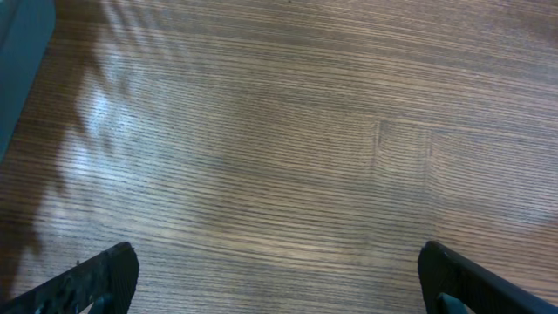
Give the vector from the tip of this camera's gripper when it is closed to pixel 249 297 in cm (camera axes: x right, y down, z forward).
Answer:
(-1.7, 4.7, 6.7)

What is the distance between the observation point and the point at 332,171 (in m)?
0.180

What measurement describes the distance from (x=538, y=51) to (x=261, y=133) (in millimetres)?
214

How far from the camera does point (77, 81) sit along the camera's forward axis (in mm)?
177

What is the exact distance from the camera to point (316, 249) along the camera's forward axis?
0.171m

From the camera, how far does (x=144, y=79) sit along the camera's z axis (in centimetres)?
18.1

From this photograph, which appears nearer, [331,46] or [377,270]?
[377,270]

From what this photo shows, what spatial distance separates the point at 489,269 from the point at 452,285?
135 mm

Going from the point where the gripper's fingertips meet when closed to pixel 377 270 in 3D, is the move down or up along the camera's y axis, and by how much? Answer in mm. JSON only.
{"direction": "down", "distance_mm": 35}

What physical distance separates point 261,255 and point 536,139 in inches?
8.05

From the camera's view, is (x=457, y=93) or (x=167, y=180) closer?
(x=167, y=180)

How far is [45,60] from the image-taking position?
0.585 ft

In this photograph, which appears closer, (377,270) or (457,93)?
(377,270)

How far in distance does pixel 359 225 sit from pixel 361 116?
0.232ft

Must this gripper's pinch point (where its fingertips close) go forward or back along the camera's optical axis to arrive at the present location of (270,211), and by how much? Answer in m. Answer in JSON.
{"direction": "forward", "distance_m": 0.077}

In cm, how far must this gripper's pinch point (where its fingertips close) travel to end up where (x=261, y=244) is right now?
7.6

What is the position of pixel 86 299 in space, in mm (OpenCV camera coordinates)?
(-50, 37, 72)

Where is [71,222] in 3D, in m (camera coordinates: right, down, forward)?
(-0.121, 0.038, 0.162)

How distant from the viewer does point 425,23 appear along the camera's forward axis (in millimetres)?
205

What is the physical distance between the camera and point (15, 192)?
6.41 inches

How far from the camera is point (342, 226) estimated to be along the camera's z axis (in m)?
0.174

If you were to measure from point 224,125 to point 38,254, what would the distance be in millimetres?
128

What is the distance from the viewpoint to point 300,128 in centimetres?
18.3

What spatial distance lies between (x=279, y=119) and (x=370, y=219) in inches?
3.34

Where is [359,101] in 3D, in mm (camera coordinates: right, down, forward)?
(53, -37, 190)
